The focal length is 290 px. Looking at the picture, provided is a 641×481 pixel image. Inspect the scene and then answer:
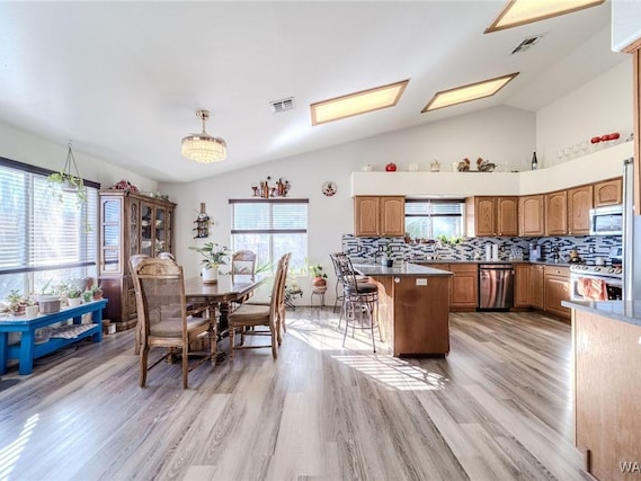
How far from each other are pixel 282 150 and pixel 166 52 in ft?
9.48

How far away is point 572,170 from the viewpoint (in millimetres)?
4410

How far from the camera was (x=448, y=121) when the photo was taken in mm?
5566

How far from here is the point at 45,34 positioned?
181cm

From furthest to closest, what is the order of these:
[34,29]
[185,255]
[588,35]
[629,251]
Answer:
[185,255], [588,35], [629,251], [34,29]

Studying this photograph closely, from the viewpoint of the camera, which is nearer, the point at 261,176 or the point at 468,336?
the point at 468,336

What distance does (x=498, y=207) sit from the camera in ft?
17.1

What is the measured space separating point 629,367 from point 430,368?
5.57 feet

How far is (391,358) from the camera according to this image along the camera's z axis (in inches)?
118

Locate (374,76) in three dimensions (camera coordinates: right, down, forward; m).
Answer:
(0.59, -1.79, 3.19)

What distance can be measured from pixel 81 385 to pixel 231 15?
9.94ft

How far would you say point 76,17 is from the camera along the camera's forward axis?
1.72 metres

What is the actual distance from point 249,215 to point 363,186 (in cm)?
217

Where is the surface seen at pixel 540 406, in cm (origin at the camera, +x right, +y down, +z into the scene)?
(157, 118, 210)

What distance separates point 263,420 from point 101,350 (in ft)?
7.79

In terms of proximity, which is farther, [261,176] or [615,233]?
[261,176]

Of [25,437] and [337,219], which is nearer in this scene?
[25,437]

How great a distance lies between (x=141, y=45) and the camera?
2021 mm

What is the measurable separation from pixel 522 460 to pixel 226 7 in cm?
314

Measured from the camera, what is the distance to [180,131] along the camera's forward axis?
3437mm

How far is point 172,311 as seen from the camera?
2.41 m

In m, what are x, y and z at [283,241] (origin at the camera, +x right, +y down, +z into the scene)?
(-0.70, 0.02, 5.54)

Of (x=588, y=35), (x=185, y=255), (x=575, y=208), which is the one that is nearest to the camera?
(x=588, y=35)
